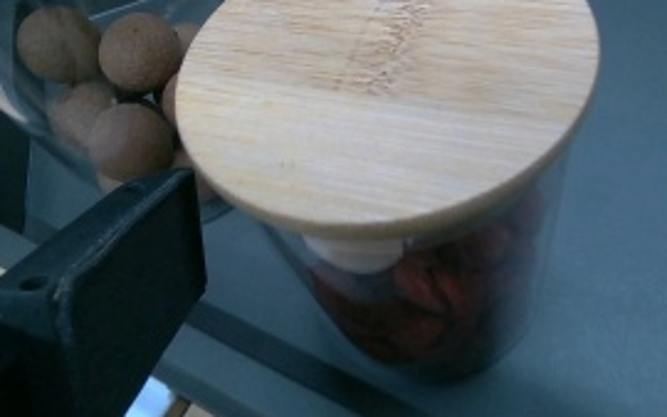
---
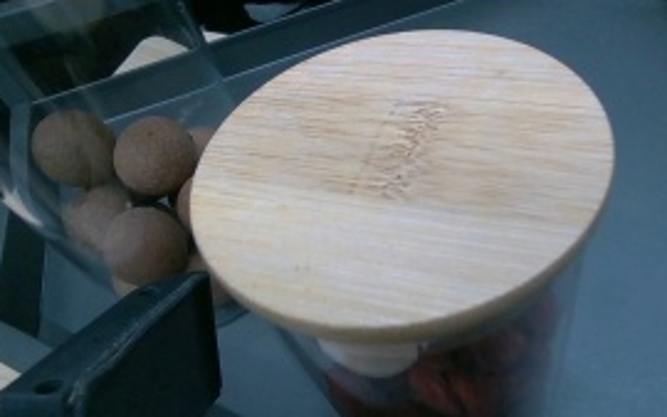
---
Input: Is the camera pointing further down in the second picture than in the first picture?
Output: No
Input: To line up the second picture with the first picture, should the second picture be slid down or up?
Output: Up
